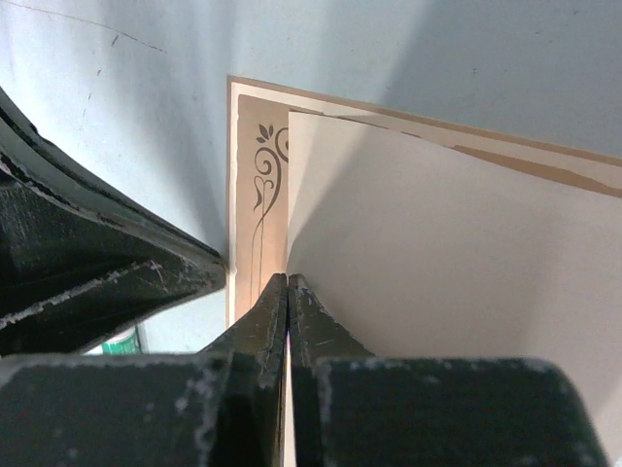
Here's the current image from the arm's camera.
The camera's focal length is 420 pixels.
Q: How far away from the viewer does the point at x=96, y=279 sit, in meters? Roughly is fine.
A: 0.13 m
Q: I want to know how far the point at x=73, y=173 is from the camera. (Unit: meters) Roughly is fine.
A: 0.13 m
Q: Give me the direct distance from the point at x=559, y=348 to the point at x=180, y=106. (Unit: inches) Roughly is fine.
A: 6 in
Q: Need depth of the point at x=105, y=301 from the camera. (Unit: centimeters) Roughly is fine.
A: 14 cm
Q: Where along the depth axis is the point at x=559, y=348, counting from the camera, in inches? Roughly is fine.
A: 4 in
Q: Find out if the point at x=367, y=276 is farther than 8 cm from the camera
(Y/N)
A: Y
